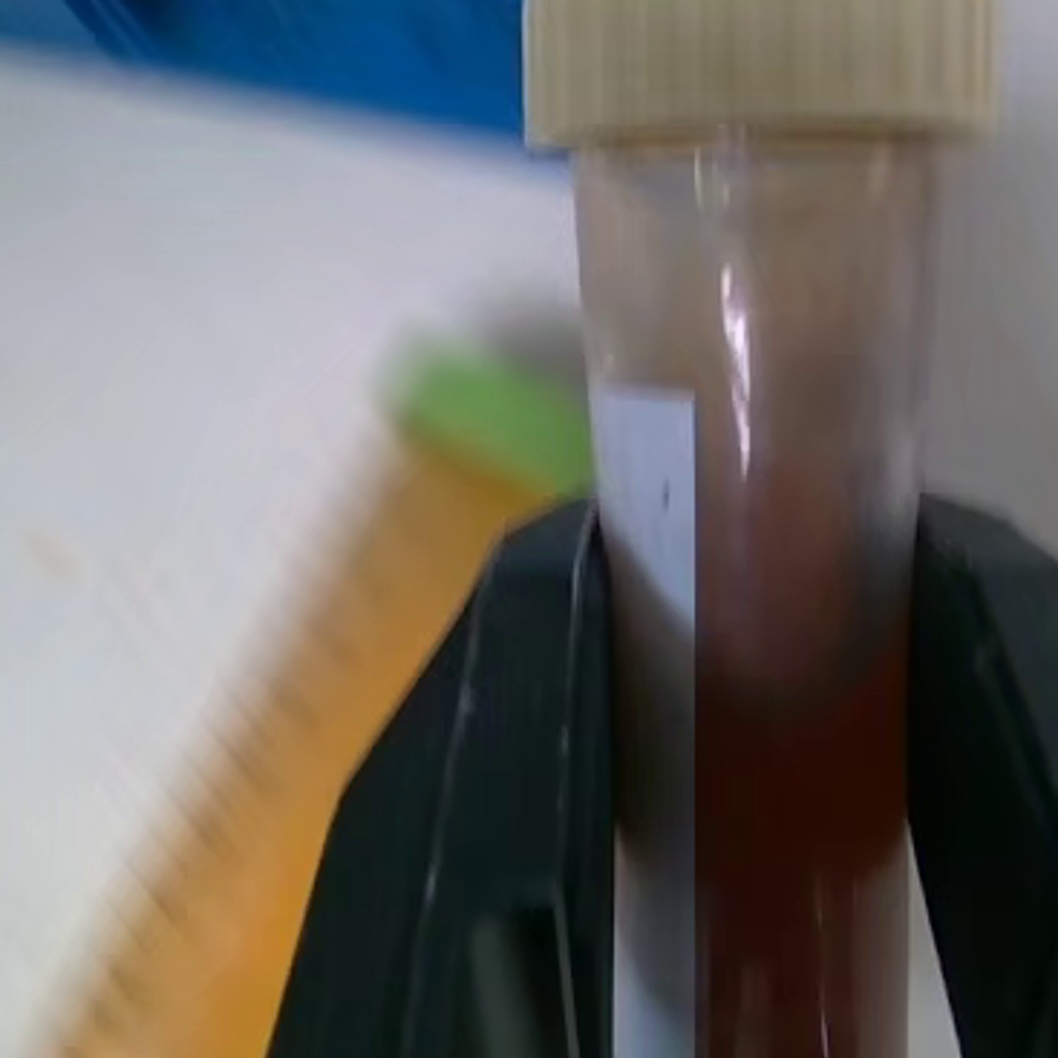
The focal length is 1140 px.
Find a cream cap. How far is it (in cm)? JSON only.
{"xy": [843, 27], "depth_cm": 7.0}
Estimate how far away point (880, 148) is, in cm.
7.4
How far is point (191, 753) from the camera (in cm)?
16.3
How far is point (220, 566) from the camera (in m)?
0.172
